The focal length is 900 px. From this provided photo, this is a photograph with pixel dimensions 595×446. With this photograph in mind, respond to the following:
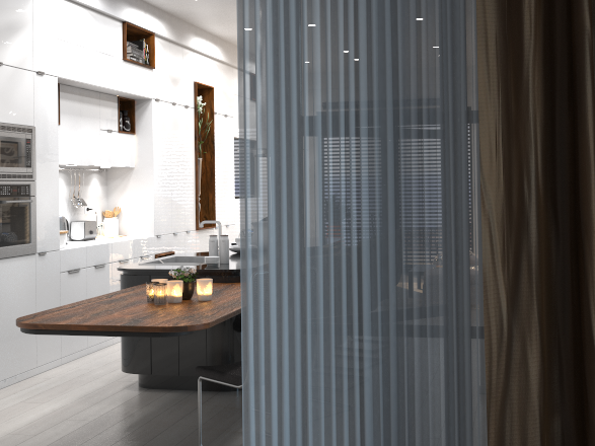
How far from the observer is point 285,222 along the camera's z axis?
197 centimetres

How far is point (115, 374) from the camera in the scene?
23.3 feet

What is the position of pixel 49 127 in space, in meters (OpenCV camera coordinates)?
(-2.02, -0.78, 7.30)

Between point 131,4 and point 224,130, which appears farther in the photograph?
point 224,130

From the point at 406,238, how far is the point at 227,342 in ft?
14.7

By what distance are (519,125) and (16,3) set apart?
5.89 metres

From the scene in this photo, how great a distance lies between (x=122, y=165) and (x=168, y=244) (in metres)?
1.12

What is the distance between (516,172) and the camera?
5.67 ft

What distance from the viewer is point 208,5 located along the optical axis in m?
9.25

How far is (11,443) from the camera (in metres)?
5.24

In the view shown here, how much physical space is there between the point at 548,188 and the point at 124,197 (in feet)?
26.5

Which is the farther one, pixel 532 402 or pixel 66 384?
pixel 66 384

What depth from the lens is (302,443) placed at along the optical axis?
6.52ft

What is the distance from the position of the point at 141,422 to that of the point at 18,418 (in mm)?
822

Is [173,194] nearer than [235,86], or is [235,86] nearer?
[173,194]

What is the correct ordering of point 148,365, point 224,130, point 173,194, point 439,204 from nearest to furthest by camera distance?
1. point 439,204
2. point 148,365
3. point 173,194
4. point 224,130

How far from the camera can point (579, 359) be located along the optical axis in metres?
1.75

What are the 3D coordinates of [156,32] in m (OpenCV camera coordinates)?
(-1.47, -1.99, 9.32)

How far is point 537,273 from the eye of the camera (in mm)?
1734

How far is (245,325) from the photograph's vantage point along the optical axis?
2.03 meters

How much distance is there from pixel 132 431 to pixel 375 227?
12.8 feet

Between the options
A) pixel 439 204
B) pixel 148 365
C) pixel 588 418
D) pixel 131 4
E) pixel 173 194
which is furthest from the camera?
pixel 173 194

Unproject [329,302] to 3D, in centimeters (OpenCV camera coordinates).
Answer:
(7, 17, 195)
